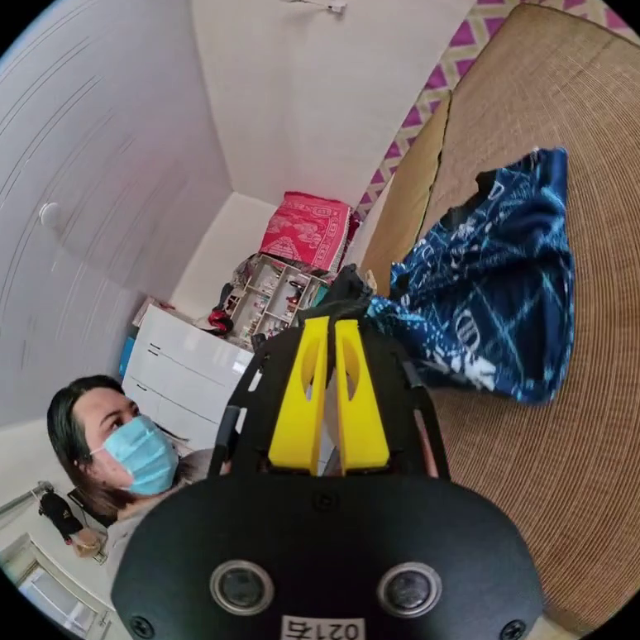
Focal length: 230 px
Compute the norm of the vector from the spot at pixel x=159, y=396 to the spot at pixel x=190, y=408. Give it in m. Round it. Tell me briefly.
=> Just about 0.4 m.
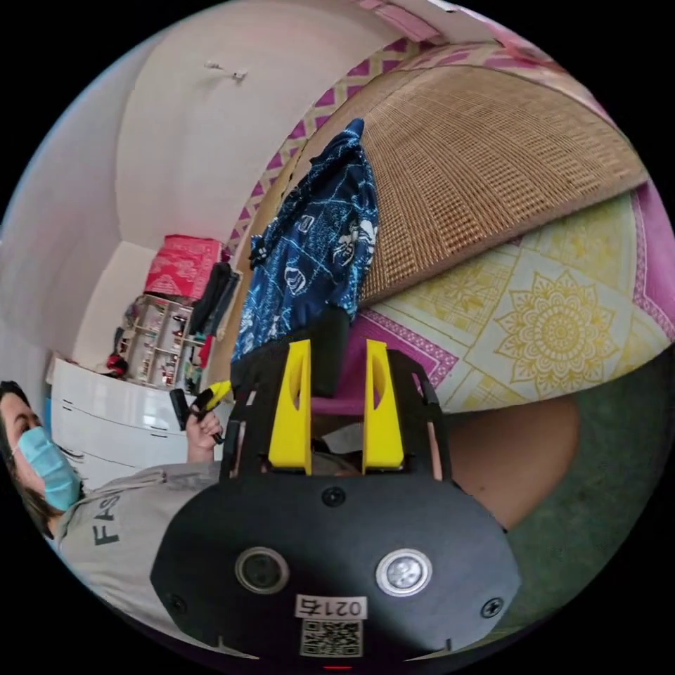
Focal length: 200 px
Compute the norm of the vector from the spot at pixel x=483, y=242 to the spot at pixel x=276, y=266. Give it in m. Round it. Tell me briefly.
=> Just about 0.5 m.
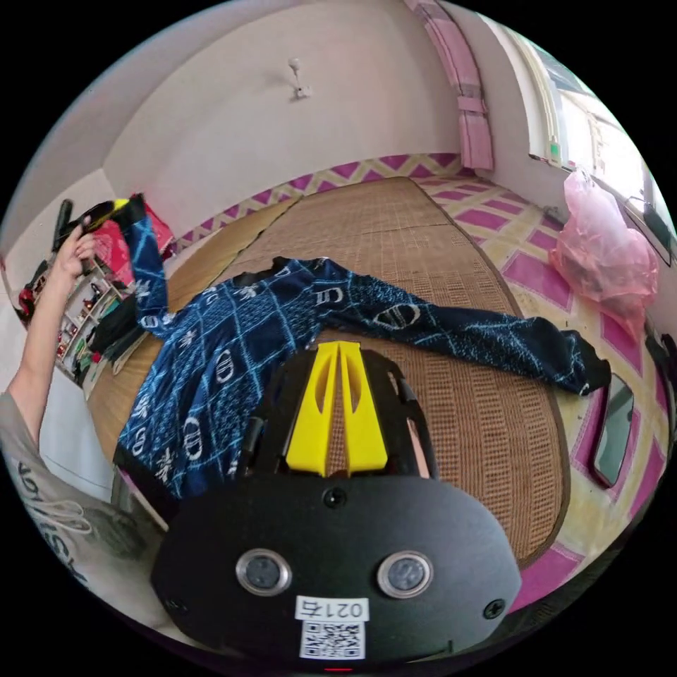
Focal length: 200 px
Compute the norm of the vector from the spot at pixel x=405, y=250 to the spot at pixel x=197, y=319. Give it in m. Round it. Tell me briefly.
=> Just about 0.6 m.
